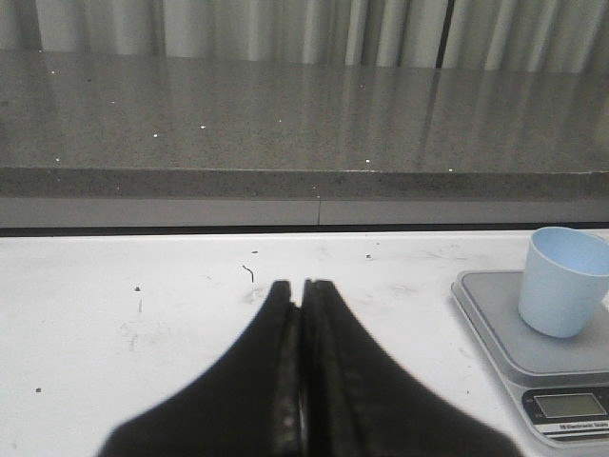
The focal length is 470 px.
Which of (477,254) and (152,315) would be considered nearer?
(152,315)

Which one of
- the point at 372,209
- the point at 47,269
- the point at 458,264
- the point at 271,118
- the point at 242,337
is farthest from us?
the point at 271,118

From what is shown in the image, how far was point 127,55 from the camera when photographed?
41.33 inches

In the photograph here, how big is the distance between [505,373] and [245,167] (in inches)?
14.43

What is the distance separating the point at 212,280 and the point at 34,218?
0.810 feet

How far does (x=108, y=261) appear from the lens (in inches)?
21.97

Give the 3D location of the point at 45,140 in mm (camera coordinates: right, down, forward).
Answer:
(-344, -88, 622)

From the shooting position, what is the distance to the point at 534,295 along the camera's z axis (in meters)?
0.430

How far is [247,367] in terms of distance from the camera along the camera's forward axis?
7.7 cm

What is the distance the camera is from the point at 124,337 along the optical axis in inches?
17.89

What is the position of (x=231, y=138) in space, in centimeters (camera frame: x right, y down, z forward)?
(-10.6, -9.9, 67.1)

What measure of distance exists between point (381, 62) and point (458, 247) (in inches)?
22.53

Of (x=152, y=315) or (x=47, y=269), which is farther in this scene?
(x=47, y=269)

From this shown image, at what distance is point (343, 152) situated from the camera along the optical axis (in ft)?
2.141

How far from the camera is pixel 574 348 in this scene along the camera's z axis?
0.428 m

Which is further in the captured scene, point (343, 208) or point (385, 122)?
point (385, 122)

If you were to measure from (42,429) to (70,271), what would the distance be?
207mm

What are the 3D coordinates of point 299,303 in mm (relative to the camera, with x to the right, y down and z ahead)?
(-7, 104, 508)

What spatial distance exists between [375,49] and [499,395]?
0.823m

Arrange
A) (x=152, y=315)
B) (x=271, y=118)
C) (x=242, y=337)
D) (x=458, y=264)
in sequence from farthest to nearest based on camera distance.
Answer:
(x=271, y=118)
(x=458, y=264)
(x=152, y=315)
(x=242, y=337)

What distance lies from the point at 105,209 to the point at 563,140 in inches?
27.26

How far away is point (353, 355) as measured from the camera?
3.20 inches

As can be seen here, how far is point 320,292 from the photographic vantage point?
11.0 centimetres
